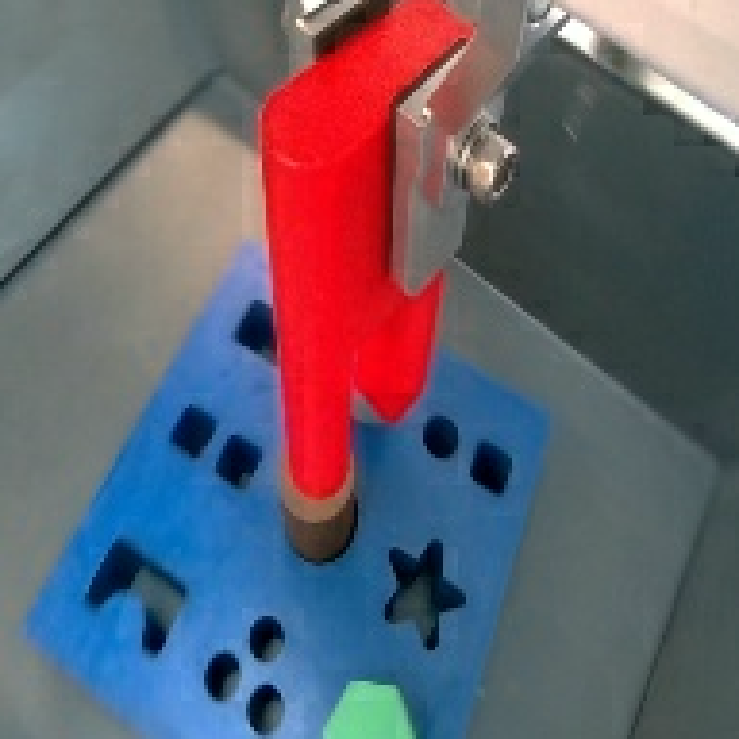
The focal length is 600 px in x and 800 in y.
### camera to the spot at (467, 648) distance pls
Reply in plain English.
The z-distance from the camera to the spot at (467, 648) is 330 mm.

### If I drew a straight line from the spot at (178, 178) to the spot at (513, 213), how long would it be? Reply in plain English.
The estimated distance from the spot at (513, 213) to the spot at (178, 178) is 279 mm.

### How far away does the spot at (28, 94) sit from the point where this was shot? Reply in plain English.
By my estimate, the spot at (28, 94) is 459 mm from the camera.

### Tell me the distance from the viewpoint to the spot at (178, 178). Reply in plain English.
Along the camera's viewing axis, the spot at (178, 178) is 504 mm out.

